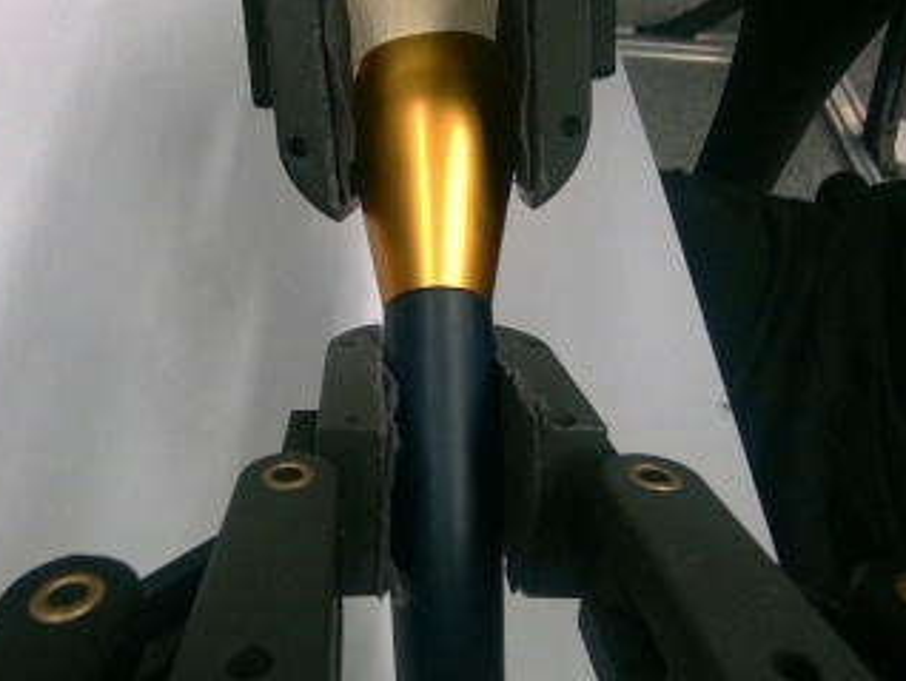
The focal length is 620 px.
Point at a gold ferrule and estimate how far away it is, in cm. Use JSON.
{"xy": [434, 129], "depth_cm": 8.5}
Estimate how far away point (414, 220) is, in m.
0.087
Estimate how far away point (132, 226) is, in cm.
19.7
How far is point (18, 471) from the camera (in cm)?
15.8
